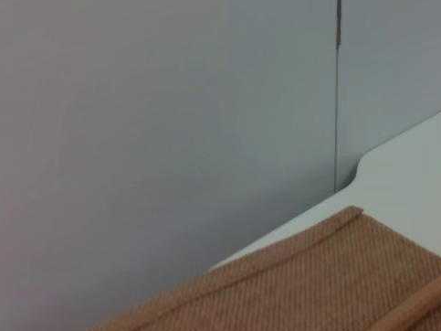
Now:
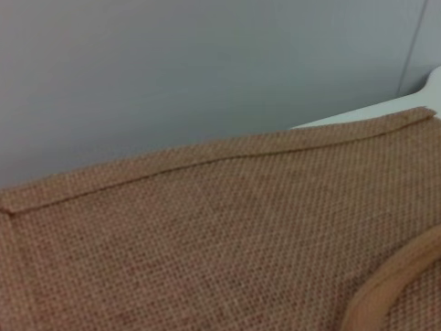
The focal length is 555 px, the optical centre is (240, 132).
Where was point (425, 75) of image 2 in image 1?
[355, 165]
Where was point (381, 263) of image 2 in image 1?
out of view
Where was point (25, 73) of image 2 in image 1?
out of view
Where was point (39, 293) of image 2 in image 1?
out of view
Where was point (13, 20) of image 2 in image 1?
out of view
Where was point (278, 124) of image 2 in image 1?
[234, 242]
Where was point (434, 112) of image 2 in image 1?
[361, 210]
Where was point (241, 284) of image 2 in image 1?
out of view
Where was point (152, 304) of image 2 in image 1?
out of view
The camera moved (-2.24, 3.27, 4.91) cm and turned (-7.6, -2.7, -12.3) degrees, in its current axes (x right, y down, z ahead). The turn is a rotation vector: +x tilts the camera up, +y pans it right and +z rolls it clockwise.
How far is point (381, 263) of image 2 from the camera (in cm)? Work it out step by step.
Same point in image 1: out of view, so can't triangulate
Estimated depth ≈ 23.7 cm
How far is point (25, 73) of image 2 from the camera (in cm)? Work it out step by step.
Same point in image 1: out of view, so can't triangulate
Estimated depth ≈ 27.2 cm
